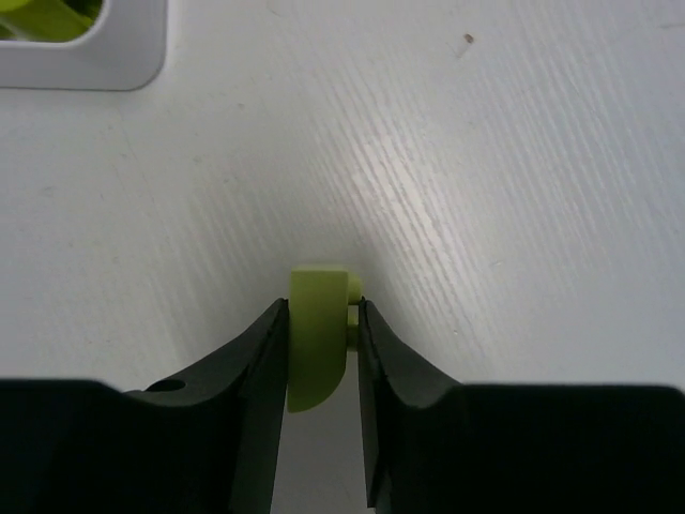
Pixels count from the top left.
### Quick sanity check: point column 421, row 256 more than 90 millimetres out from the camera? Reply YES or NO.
YES.

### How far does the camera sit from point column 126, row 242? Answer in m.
0.169

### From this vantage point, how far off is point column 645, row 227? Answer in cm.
16.0

